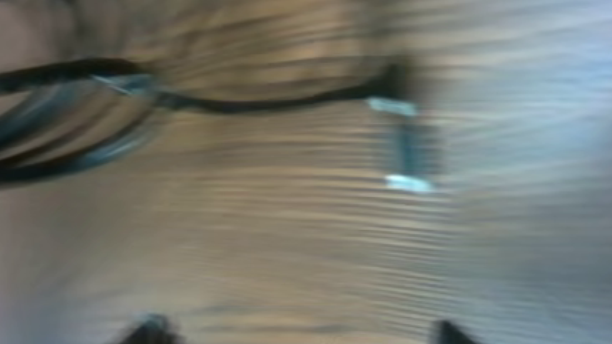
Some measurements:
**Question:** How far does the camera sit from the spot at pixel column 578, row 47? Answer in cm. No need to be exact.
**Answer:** around 15 centimetres

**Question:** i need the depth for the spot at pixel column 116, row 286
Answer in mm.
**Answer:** around 335 millimetres

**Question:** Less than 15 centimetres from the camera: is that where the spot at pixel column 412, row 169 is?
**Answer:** nope

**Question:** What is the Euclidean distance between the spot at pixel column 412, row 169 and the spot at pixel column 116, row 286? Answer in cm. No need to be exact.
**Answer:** around 25 centimetres

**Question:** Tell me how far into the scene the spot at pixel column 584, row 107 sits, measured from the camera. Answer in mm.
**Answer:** around 153 millimetres

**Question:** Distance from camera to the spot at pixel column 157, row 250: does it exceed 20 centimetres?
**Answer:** yep

